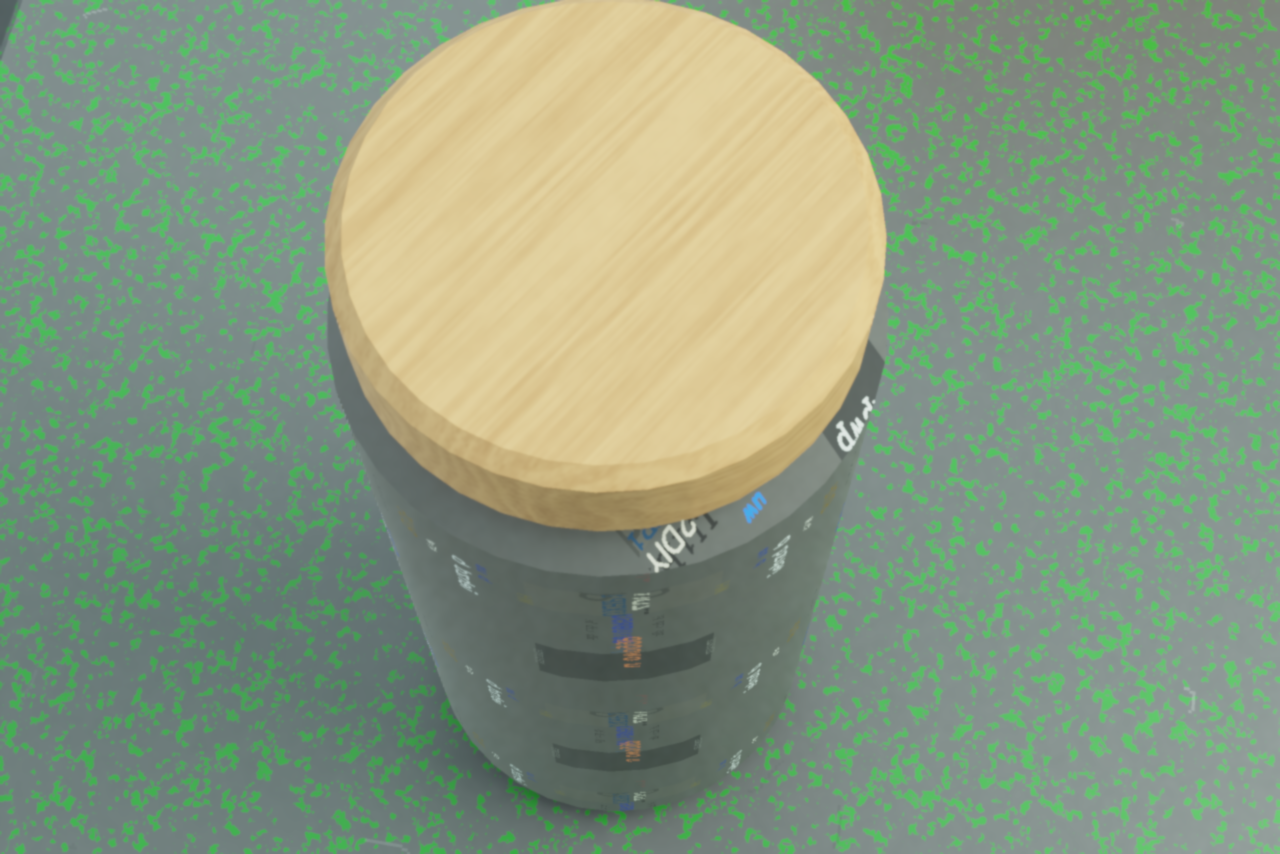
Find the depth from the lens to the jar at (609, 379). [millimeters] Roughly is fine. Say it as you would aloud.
One hundred eighty-one millimetres.
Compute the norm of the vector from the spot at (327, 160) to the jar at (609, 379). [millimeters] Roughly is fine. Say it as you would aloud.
One hundred ninety-six millimetres.
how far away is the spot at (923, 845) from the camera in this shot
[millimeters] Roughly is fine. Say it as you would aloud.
Three hundred ten millimetres.
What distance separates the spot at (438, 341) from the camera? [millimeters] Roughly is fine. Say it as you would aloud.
One hundred eighty-three millimetres.
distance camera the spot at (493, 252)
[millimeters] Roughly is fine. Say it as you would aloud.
One hundred eighty-seven millimetres.
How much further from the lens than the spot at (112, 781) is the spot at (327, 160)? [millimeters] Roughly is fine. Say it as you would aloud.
Forty-eight millimetres.
